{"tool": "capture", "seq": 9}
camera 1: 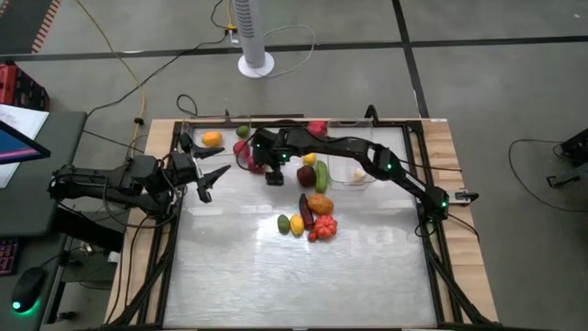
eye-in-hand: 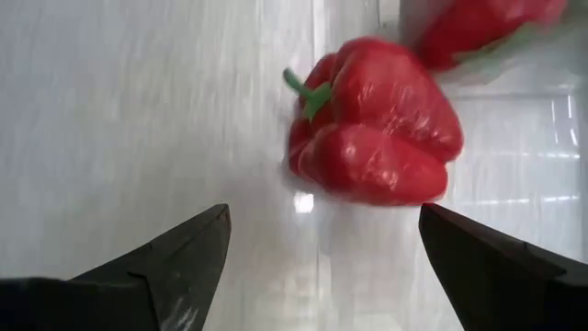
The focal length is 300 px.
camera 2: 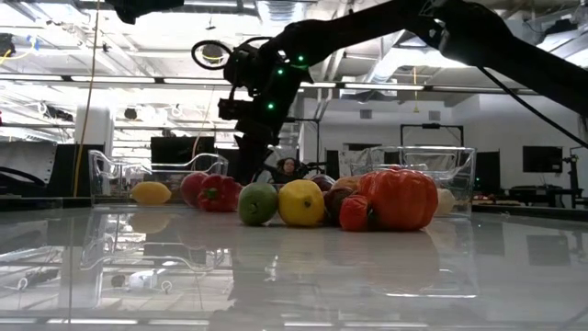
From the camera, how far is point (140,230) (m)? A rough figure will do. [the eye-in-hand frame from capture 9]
~0.15 m
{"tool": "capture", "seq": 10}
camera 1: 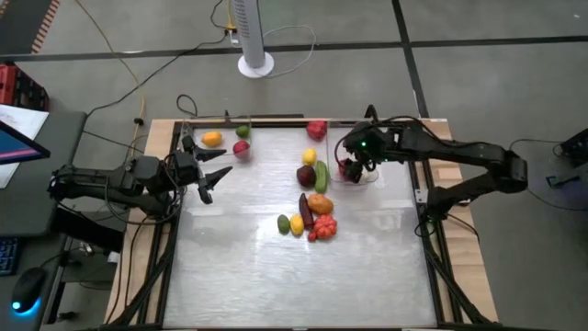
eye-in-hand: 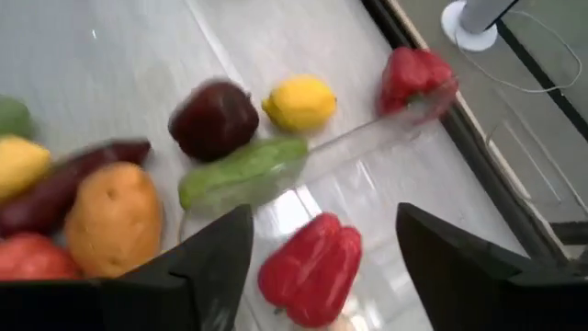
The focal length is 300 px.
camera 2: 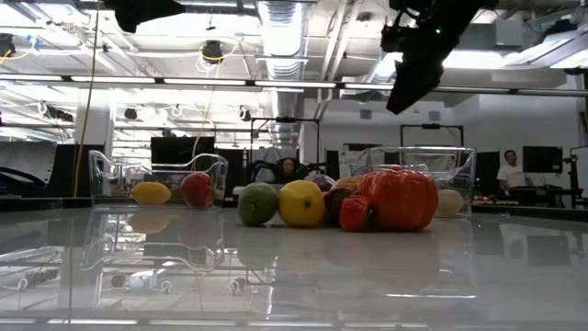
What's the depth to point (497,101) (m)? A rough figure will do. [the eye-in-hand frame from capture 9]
~0.18 m
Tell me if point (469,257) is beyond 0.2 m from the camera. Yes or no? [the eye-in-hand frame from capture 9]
no
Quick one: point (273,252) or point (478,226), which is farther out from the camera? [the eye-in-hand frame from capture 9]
point (273,252)
